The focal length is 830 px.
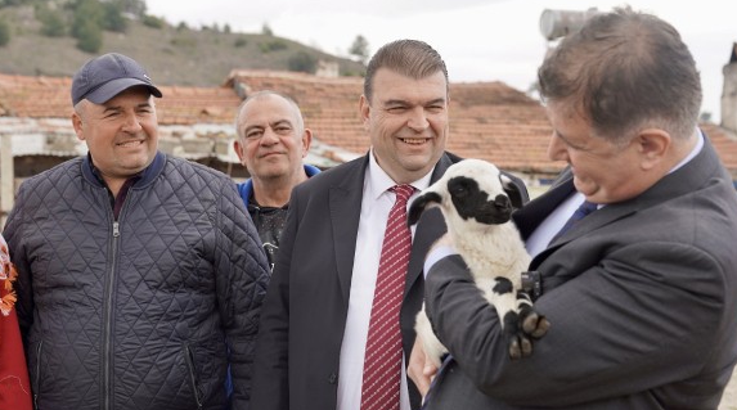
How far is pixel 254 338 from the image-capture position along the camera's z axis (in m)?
3.13

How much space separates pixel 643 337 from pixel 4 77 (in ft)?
50.9

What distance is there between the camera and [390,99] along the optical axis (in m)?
2.95

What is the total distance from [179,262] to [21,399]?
75cm

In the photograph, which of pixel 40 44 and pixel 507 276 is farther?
pixel 40 44

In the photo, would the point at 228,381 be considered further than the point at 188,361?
Yes

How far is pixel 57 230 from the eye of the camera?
295 cm

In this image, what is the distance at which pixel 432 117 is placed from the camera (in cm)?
292

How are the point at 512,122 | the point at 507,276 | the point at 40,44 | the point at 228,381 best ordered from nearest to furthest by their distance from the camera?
the point at 507,276, the point at 228,381, the point at 512,122, the point at 40,44

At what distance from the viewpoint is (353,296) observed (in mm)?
2811

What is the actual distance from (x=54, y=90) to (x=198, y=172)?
40.7 feet

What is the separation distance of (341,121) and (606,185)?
13690mm

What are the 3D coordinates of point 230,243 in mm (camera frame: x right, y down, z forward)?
(-515, 144, 3082)

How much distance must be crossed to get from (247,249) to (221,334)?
0.34 m

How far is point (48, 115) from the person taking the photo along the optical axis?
12115mm

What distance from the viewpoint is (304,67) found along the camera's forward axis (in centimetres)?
6025

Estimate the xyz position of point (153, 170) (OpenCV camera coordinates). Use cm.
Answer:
(-81, -13, 311)

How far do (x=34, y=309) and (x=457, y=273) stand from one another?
1817 millimetres

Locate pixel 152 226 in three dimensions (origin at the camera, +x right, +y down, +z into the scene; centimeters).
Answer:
(-78, 8, 297)

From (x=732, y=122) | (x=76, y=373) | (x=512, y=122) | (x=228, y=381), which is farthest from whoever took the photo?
(x=732, y=122)

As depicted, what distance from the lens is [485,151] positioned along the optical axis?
16.0 meters

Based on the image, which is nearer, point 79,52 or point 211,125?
point 211,125

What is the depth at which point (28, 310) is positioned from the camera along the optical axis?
3067 mm
